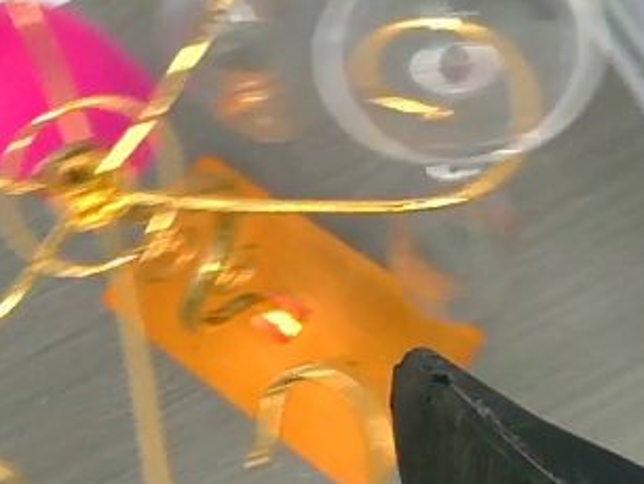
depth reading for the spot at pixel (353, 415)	54 cm
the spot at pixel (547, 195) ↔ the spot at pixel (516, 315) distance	8 cm
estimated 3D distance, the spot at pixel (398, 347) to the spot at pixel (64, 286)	23 cm
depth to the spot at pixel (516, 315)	57 cm
